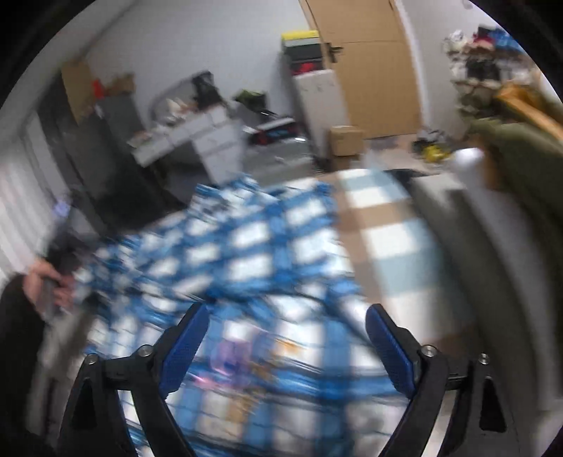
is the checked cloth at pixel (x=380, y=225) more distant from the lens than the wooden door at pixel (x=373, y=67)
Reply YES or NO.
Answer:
NO
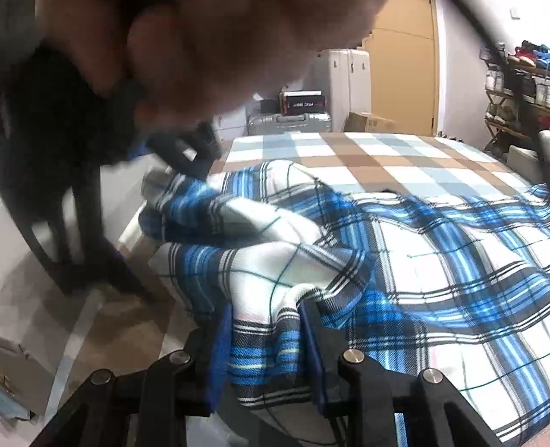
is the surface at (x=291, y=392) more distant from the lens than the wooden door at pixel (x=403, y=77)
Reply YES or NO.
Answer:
NO
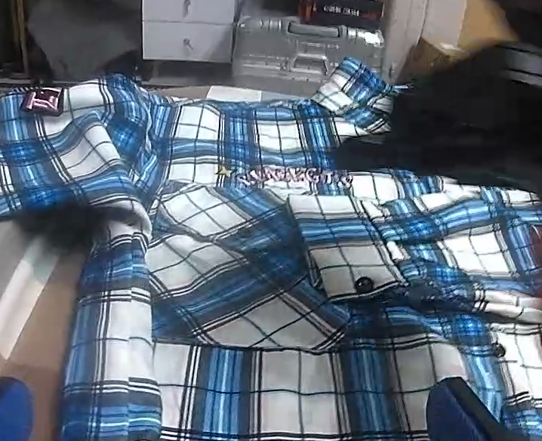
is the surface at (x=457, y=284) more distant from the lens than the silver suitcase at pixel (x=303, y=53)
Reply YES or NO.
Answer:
NO
